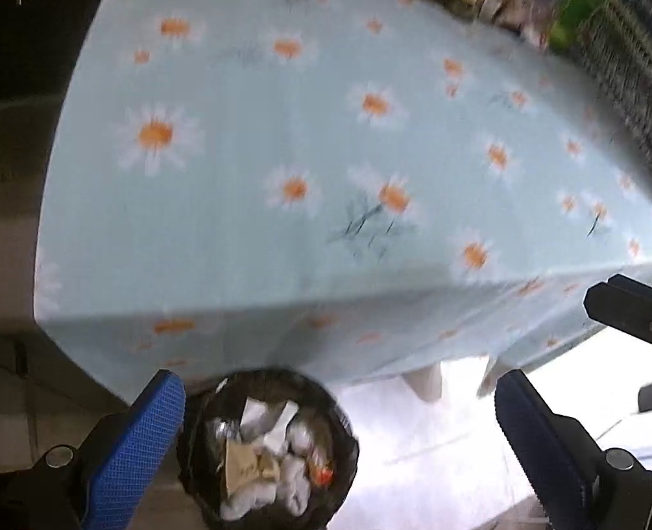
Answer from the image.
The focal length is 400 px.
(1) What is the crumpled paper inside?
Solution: A bin with a black liner
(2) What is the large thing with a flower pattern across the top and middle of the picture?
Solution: A light blue tablecloth
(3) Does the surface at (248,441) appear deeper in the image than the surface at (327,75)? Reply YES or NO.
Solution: YES
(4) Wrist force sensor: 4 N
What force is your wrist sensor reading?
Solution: My wrist force sensor reads 4 N.
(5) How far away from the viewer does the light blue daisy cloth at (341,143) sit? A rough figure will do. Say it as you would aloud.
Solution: twenty-nine centimetres
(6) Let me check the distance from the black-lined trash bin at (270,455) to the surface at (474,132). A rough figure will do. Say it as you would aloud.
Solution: forty-nine centimetres
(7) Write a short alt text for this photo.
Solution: A robot's gripper view of a table covered with a floral cloth, with a bin of rubbish on the floor below.
